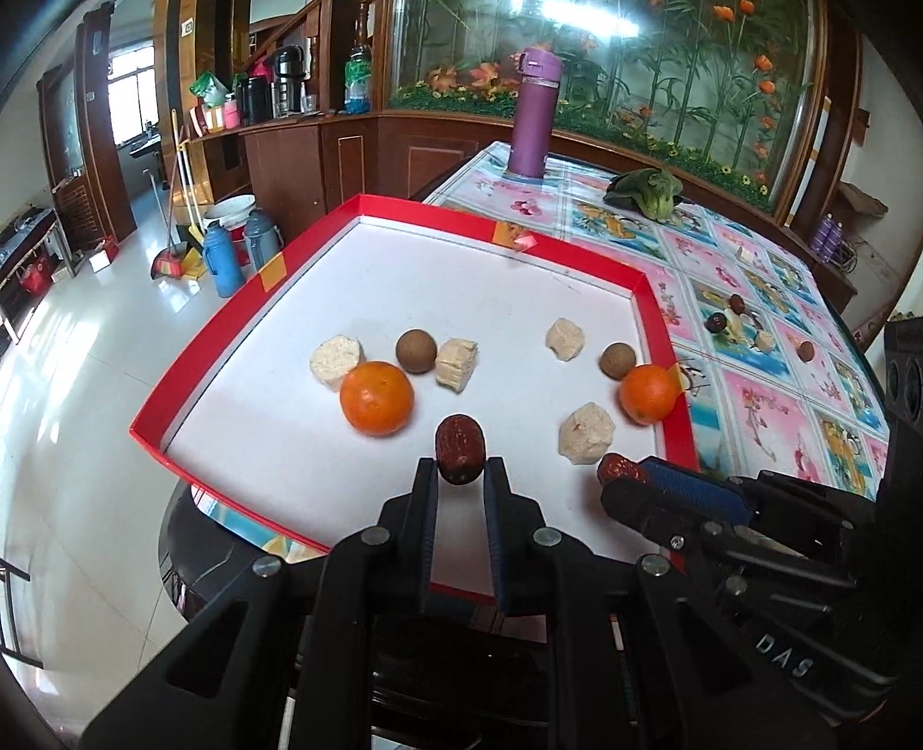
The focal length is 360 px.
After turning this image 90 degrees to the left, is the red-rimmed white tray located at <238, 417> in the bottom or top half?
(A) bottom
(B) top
(A) bottom
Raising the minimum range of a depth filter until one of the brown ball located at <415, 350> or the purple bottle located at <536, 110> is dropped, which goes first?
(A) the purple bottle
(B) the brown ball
(B) the brown ball
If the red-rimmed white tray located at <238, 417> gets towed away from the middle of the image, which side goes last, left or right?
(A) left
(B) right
(B) right
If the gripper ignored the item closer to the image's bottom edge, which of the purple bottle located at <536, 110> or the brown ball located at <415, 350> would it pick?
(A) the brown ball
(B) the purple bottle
(B) the purple bottle
